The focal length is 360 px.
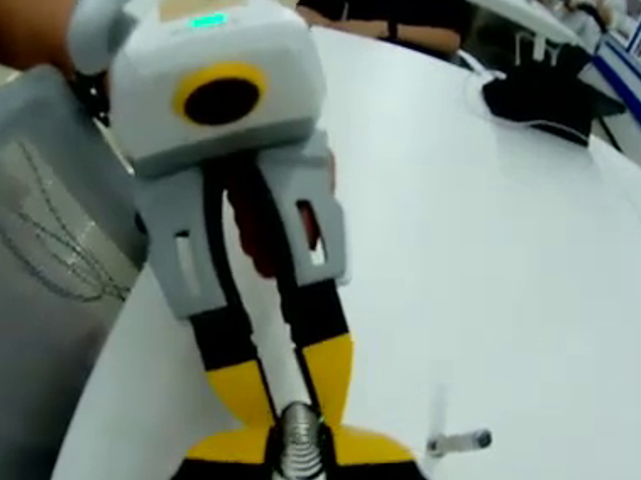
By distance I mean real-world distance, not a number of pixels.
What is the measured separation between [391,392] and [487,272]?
0.471 feet

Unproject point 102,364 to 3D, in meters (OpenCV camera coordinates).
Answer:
(-0.147, 0.083, 0.197)

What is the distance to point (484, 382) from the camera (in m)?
0.23

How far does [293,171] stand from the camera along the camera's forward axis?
0.475ft

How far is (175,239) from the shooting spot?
0.461 ft

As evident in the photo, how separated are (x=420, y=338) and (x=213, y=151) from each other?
192 mm

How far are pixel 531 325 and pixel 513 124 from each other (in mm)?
333

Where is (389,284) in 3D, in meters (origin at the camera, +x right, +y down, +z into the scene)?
(0.053, 0.034, 0.269)

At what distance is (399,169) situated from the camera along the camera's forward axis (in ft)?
1.14

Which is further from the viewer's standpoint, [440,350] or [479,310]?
[479,310]

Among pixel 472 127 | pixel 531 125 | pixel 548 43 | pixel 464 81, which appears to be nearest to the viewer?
pixel 472 127

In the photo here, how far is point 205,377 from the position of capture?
0.21m

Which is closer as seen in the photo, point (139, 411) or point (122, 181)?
point (139, 411)

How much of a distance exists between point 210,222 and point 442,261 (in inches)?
8.19

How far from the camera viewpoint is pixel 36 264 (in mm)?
228

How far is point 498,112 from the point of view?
45.8 cm

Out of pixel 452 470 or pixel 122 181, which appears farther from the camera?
pixel 122 181

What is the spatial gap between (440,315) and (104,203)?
0.861 ft

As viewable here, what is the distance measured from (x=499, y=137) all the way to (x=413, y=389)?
36.5 cm

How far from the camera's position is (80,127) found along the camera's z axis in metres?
0.18

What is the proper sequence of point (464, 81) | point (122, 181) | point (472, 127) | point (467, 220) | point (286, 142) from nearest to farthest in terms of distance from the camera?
point (286, 142), point (122, 181), point (467, 220), point (472, 127), point (464, 81)

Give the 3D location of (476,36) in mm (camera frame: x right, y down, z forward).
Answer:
(1104, -1439, 2035)

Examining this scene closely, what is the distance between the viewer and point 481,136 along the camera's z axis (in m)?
0.42
